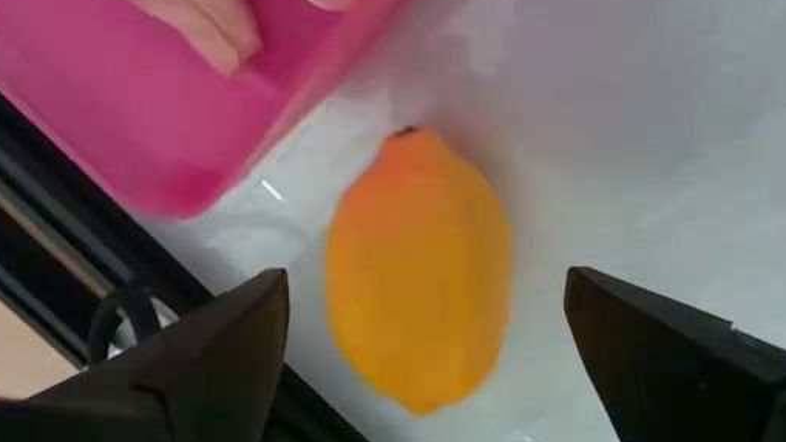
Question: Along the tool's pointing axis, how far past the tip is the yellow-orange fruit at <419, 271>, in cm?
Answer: 0.7 cm.

